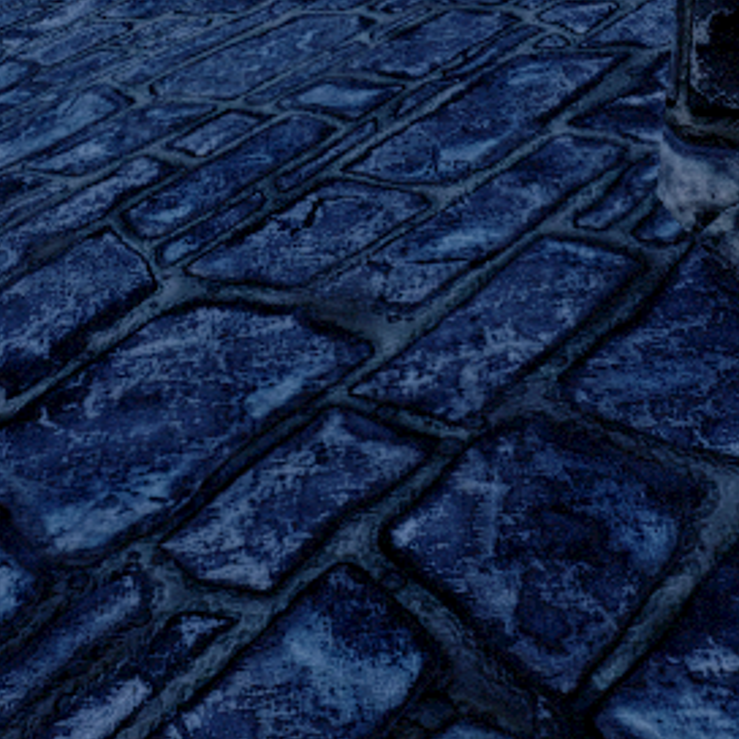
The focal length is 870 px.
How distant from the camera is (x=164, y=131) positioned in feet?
11.1

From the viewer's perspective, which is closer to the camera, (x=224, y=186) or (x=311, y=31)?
(x=224, y=186)

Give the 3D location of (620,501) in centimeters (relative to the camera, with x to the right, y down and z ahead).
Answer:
(42, 24, 161)

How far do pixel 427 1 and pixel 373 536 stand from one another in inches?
127

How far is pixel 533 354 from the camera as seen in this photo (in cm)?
197

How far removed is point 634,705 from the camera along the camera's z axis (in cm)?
129

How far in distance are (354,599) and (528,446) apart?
0.48 m

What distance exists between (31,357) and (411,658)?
1365 mm

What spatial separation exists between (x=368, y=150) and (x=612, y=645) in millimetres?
1974

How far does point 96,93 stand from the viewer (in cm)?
389

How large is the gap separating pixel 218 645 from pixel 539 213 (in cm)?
152

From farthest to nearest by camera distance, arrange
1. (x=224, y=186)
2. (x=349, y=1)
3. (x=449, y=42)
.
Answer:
1. (x=349, y=1)
2. (x=449, y=42)
3. (x=224, y=186)

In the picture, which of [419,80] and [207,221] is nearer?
[207,221]

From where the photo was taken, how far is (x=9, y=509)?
174cm

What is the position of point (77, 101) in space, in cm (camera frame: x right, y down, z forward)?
(-133, -120, 384)

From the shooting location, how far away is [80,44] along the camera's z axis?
15.1ft

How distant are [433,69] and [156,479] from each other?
225cm

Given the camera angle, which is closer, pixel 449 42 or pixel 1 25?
pixel 449 42

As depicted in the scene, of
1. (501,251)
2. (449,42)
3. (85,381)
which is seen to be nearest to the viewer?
(85,381)

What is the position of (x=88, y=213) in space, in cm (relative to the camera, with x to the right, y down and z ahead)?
(-97, -53, 288)

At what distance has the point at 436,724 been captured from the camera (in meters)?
1.28

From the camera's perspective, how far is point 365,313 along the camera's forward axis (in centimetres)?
218

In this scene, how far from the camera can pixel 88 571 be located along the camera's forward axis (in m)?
1.58
